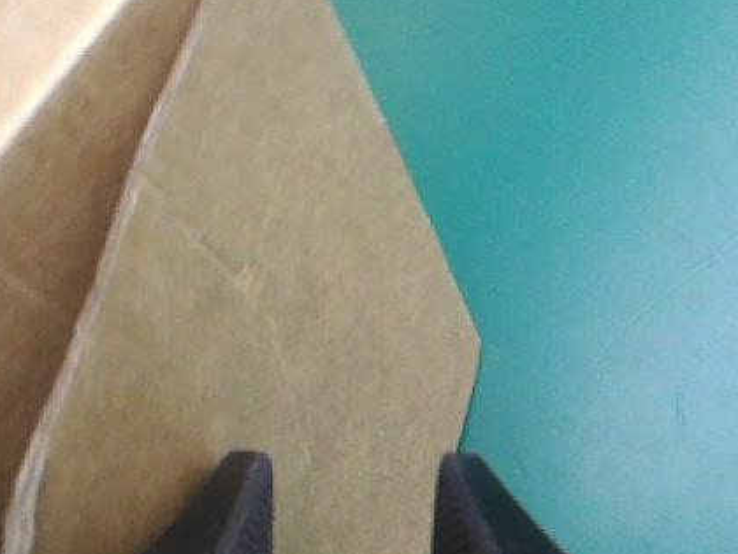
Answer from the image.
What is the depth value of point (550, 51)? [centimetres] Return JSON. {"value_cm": 29.1}
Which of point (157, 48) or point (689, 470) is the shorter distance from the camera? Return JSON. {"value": "point (157, 48)"}
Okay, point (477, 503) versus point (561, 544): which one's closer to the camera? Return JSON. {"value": "point (477, 503)"}
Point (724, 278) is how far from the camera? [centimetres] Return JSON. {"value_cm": 25.0}
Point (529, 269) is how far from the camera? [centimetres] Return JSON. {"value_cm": 26.9}
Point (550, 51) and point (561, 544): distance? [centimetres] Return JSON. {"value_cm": 15.6}
